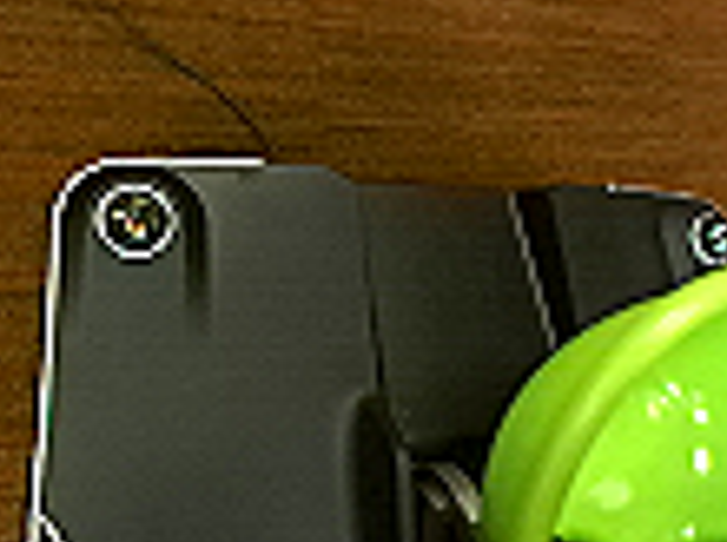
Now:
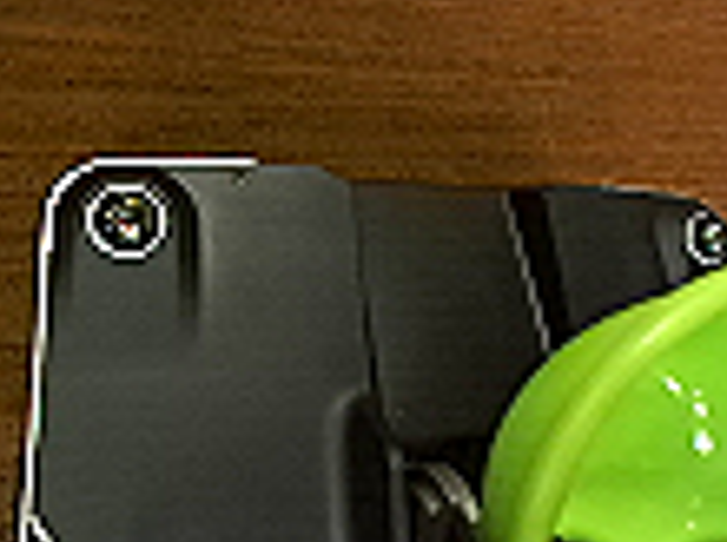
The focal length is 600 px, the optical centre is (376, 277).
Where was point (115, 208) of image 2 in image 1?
[122, 208]
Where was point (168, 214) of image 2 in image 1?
[175, 214]
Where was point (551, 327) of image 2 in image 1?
[557, 327]
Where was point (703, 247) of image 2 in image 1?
[709, 247]
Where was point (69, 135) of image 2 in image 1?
[75, 135]
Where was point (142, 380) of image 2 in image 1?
[150, 379]
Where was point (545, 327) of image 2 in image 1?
[551, 327]
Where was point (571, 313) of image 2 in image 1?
[577, 314]
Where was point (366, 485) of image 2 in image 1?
[374, 485]
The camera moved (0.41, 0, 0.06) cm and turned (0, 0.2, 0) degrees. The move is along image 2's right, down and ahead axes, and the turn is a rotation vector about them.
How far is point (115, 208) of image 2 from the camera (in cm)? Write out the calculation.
In image 1: (122, 208)
Lens distortion: small
Corrected for the turn = (122, 208) rotated by (0, -0.2, 0) degrees = (120, 208)
Disparity in x = 120 - 115 = 5 px, too small to triangulate
Depth by eye ≈ 42.7 cm
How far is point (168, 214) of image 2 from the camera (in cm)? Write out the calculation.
In image 1: (175, 214)
Lens distortion: small
Corrected for the turn = (175, 214) rotated by (0, -0.2, 0) degrees = (173, 214)
Disparity in x = 173 - 168 = 5 px, too small to triangulate
Depth by eye ≈ 44.1 cm
